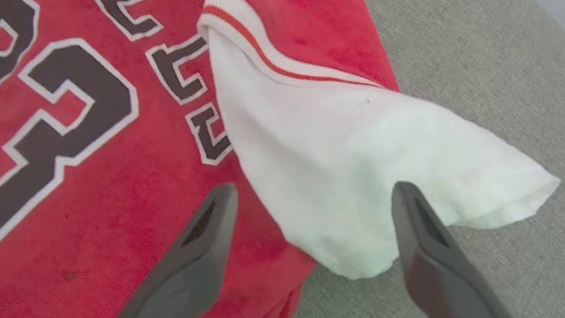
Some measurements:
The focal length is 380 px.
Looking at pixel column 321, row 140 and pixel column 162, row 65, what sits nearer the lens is pixel column 321, row 140.
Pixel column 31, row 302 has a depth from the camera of 0.138 metres.
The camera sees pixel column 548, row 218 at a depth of 0.228 metres.
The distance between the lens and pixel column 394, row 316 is 0.187 metres.
